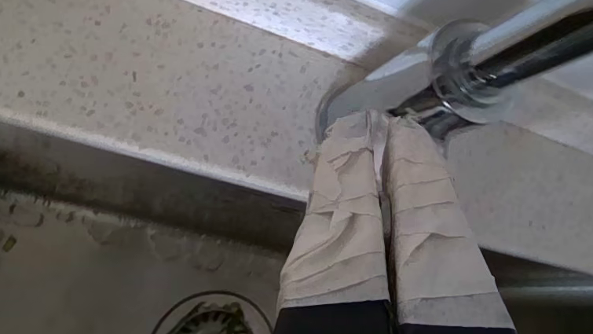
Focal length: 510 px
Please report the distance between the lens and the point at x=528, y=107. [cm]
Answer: 33.6 cm
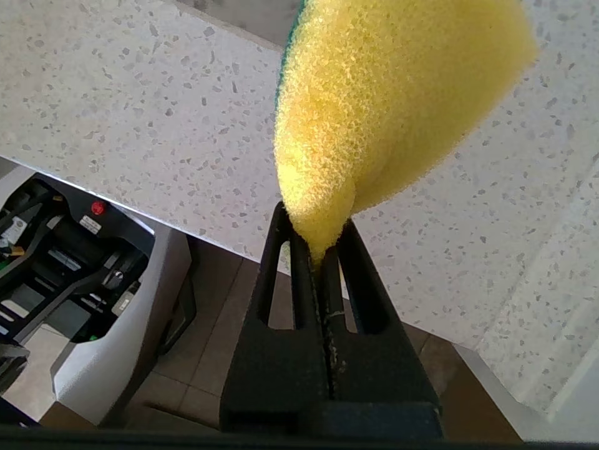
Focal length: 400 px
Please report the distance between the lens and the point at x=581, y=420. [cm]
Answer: 18.8 cm
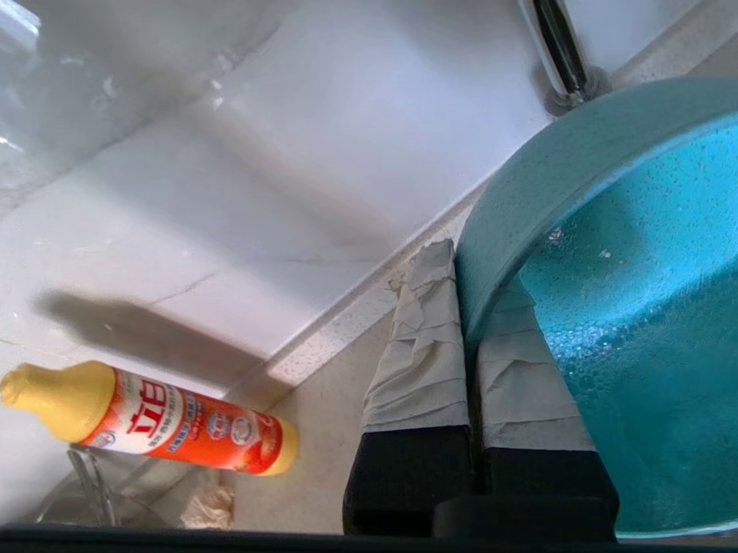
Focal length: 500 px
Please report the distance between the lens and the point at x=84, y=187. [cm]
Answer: 33.3 cm
